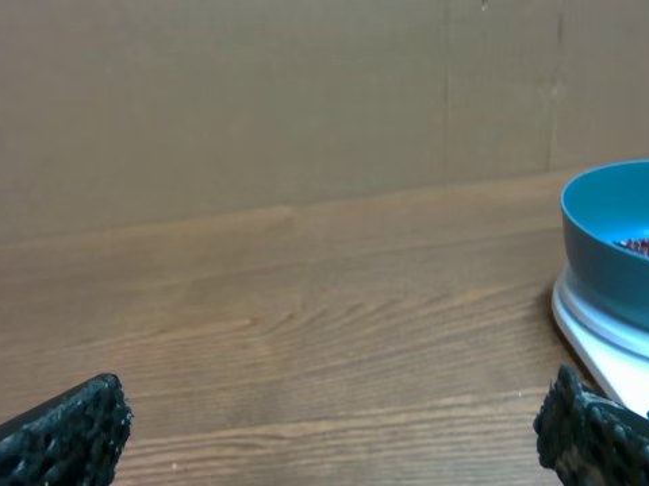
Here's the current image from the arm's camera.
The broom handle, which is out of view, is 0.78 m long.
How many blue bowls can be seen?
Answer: One
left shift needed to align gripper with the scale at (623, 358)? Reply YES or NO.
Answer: NO
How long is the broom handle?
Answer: 0.78 m
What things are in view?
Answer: A wooden surface, a blue bowl with something reddish in it, a white base under the bowl, a plain tan backdrop and two dark gripper fingers.
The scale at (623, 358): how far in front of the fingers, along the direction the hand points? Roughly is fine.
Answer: 15 cm
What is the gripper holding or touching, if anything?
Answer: Nothing that can be seen
